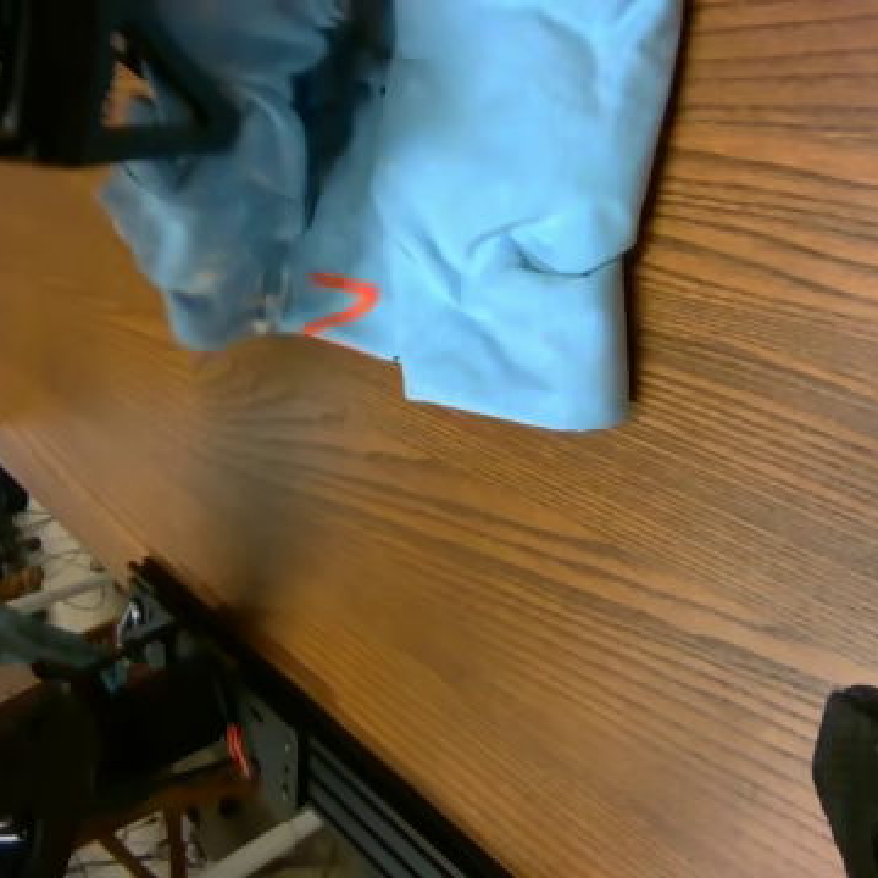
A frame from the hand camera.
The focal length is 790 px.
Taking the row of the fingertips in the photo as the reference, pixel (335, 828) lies below it.
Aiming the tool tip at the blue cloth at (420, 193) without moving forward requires 1 cm left and 3 cm up.
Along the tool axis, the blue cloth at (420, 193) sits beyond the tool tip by 26 cm.
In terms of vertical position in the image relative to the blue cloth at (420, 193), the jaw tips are further down.
